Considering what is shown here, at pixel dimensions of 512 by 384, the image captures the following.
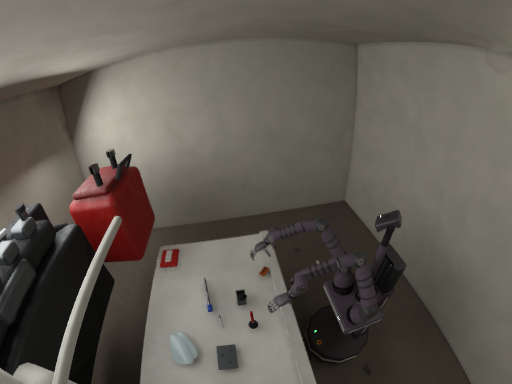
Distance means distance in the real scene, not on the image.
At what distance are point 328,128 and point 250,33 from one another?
1.780 m

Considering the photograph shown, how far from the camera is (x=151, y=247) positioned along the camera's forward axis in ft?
10.199

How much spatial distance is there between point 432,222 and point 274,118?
7.797 ft

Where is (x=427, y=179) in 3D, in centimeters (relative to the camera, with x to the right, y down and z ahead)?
(182.0, -13.3, 185.4)

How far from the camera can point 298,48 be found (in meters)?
2.450

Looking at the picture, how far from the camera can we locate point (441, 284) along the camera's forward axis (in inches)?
64.65

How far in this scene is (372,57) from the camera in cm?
227.1

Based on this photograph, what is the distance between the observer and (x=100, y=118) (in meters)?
2.444

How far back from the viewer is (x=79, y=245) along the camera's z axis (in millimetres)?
1273

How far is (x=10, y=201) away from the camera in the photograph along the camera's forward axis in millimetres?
1266

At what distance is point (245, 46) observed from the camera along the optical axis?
235.7cm

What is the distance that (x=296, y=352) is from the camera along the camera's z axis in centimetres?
116.3

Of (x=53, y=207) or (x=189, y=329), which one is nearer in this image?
(x=189, y=329)

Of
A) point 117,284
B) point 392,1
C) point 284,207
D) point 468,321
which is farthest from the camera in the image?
point 284,207

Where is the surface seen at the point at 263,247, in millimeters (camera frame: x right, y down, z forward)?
(56, 415, 1617)

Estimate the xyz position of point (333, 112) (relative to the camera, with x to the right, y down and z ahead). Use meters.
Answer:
(1.145, -1.174, 2.988)

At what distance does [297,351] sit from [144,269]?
2.417m

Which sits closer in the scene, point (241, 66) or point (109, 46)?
point (109, 46)

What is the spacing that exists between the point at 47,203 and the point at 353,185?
14.955ft

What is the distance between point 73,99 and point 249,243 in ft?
10.231

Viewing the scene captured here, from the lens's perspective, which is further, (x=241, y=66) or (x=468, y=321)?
(x=241, y=66)

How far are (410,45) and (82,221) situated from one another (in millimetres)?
3707

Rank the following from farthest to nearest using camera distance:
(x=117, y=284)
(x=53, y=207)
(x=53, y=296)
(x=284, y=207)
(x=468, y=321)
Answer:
(x=284, y=207), (x=117, y=284), (x=53, y=207), (x=468, y=321), (x=53, y=296)
